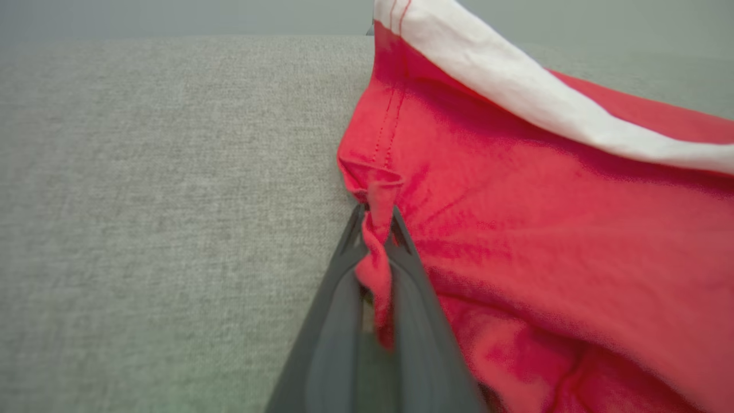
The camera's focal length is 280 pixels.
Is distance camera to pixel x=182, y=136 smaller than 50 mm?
no
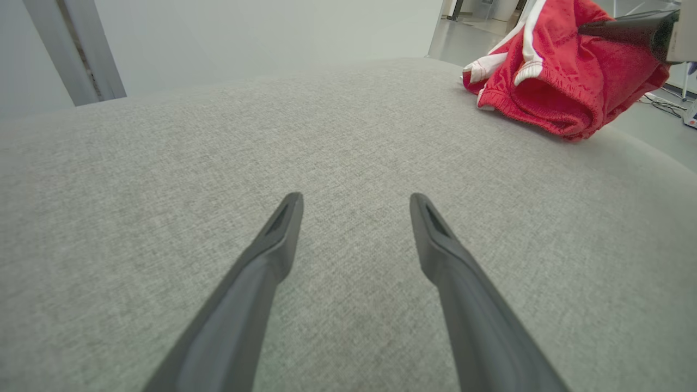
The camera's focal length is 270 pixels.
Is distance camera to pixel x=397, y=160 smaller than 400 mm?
yes
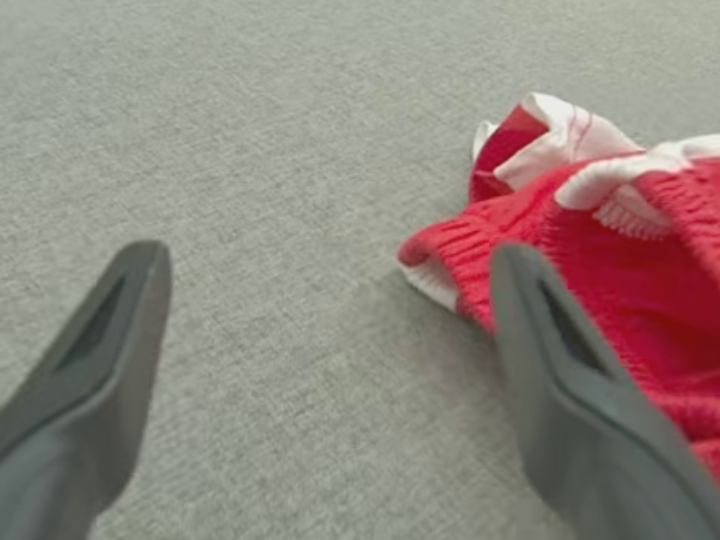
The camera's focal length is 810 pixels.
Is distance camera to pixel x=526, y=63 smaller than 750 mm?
yes
